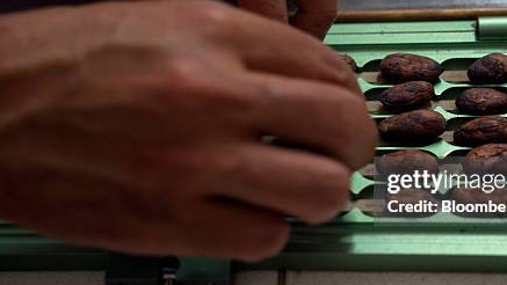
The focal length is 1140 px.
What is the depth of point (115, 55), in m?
0.29
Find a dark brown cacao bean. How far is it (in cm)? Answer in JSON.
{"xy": [485, 131], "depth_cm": 37.3}
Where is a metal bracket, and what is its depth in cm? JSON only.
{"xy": [185, 283], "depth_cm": 35.0}
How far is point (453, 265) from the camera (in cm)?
35.2
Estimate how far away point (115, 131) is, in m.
0.29
